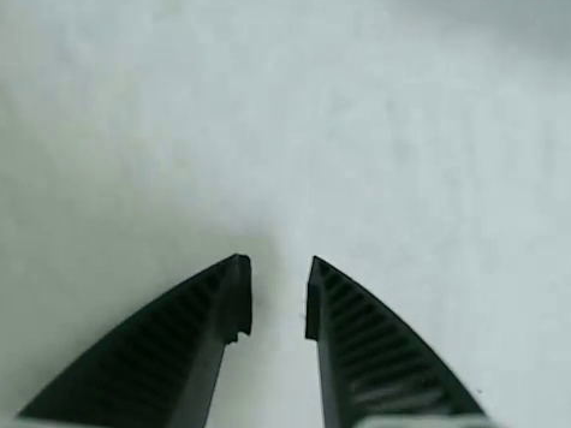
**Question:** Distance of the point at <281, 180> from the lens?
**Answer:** The photo places the point at <281, 180> at a depth of 140 mm.

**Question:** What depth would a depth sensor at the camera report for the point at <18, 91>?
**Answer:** Seen from the camera, the point at <18, 91> lies at a depth of 129 mm.

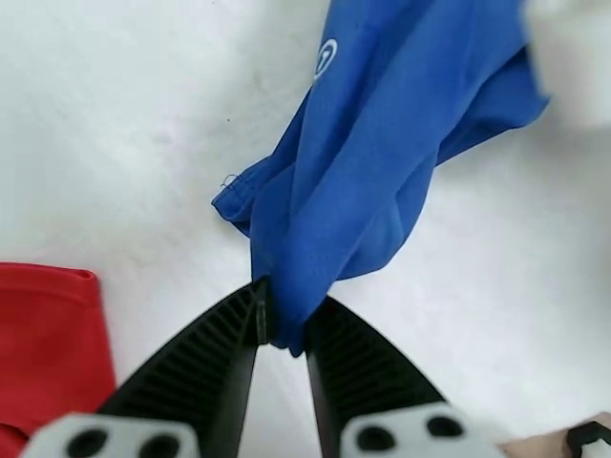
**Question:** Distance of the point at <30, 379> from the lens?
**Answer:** The photo places the point at <30, 379> at a depth of 232 mm.

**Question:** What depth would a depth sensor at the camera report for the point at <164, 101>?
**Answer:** Seen from the camera, the point at <164, 101> lies at a depth of 190 mm.

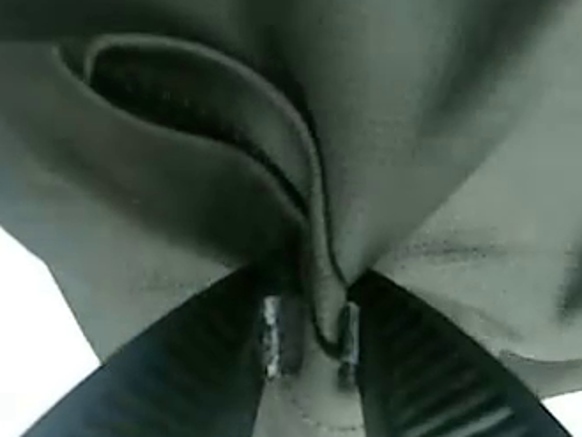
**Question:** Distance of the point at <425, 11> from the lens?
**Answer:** The photo places the point at <425, 11> at a depth of 128 mm.

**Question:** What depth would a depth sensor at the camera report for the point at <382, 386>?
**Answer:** Seen from the camera, the point at <382, 386> lies at a depth of 104 mm.

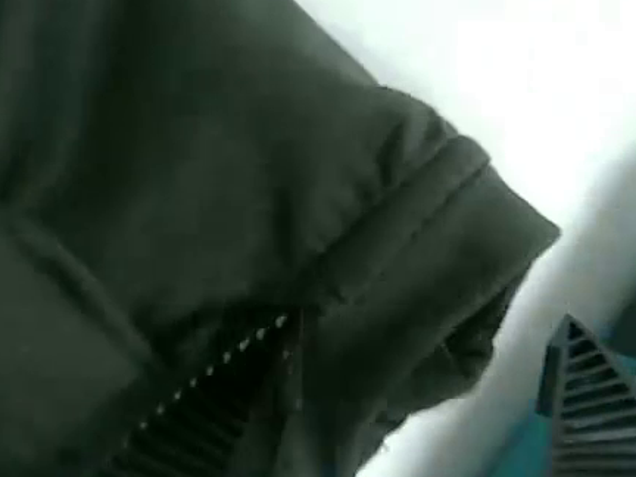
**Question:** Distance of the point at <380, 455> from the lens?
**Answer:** The photo places the point at <380, 455> at a depth of 147 mm.

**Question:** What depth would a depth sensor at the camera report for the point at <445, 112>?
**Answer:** Seen from the camera, the point at <445, 112> lies at a depth of 139 mm.

